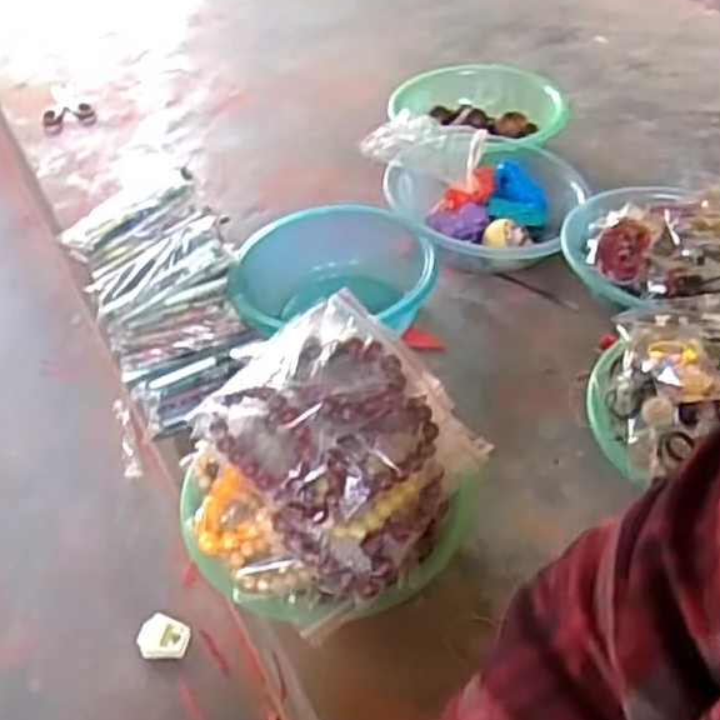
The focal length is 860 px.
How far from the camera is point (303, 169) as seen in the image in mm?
1329

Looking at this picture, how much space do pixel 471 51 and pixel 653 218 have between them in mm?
717

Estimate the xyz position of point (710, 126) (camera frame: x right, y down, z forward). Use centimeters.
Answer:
(51.4, -34.3, 126.3)

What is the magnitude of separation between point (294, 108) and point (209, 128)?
142 millimetres

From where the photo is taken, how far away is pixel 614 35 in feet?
4.818

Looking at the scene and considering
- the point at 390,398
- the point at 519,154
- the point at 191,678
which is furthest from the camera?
the point at 519,154

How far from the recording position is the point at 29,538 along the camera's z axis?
997 millimetres

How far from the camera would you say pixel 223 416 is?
66.1cm

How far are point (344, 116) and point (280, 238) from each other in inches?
18.26

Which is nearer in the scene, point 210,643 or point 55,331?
point 210,643

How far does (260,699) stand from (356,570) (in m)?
0.295

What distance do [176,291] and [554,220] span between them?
45.6 cm

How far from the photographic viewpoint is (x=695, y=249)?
0.890 metres

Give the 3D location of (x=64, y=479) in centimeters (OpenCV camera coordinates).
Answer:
(-37.6, 15.2, 108.6)

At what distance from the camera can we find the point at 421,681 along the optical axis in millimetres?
695

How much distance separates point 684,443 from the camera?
699mm

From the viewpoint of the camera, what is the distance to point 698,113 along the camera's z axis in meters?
1.288

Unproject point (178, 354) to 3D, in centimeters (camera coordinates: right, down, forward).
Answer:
(-20.0, -0.6, 93.7)

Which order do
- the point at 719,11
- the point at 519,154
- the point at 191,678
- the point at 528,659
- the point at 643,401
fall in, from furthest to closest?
the point at 719,11, the point at 519,154, the point at 191,678, the point at 643,401, the point at 528,659

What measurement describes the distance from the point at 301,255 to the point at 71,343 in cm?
47.1

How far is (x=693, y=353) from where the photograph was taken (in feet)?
2.444

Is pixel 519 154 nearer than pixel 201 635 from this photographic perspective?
No

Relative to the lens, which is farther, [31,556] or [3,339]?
[3,339]
